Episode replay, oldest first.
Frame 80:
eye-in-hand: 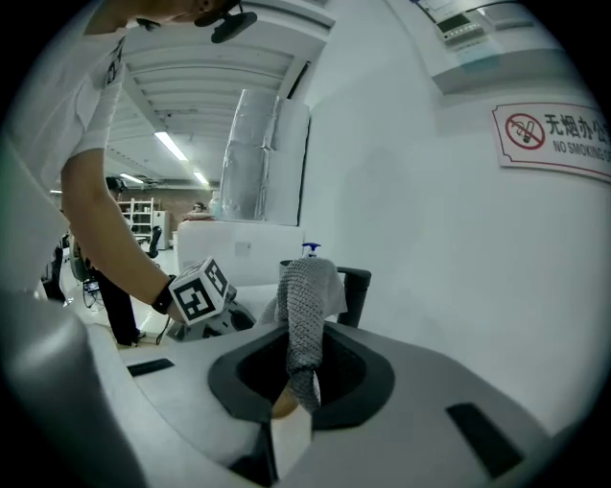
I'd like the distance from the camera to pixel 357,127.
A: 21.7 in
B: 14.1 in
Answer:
B
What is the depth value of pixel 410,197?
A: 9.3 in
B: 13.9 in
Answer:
A
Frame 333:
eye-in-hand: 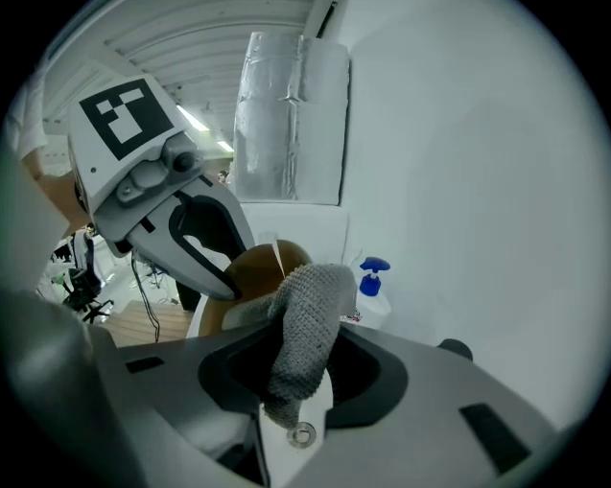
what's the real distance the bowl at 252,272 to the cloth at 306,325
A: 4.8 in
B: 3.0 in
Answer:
B
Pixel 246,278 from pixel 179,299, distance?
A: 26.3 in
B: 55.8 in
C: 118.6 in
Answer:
B
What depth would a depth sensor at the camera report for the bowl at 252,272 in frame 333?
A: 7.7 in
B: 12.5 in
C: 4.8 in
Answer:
C
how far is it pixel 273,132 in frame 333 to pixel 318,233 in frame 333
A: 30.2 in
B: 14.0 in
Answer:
B
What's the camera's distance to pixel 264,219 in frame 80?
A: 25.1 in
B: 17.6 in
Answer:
A
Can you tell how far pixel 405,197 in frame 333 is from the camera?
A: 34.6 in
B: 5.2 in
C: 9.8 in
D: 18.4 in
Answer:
C
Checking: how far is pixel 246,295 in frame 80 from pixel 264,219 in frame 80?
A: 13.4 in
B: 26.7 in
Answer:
A
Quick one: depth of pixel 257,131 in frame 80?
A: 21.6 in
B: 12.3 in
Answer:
A
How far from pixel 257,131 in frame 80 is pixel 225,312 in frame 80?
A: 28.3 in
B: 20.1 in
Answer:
A
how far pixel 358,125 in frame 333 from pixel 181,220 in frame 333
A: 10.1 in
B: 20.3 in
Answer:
B
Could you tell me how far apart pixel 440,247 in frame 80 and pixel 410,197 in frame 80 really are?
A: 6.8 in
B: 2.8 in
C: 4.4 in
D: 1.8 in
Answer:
C
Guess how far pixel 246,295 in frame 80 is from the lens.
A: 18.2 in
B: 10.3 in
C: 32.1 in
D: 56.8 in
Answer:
A
